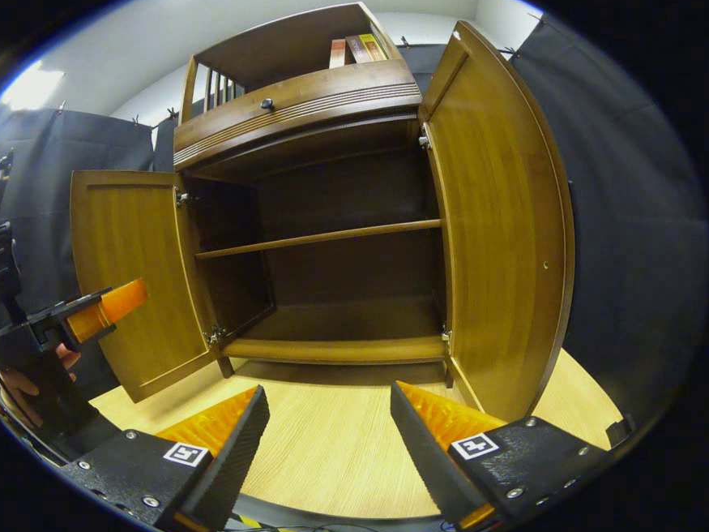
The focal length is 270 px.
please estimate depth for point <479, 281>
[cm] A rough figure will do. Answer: 29cm
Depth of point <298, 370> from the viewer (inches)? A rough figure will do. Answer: 26in
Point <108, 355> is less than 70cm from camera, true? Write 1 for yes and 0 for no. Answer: 1
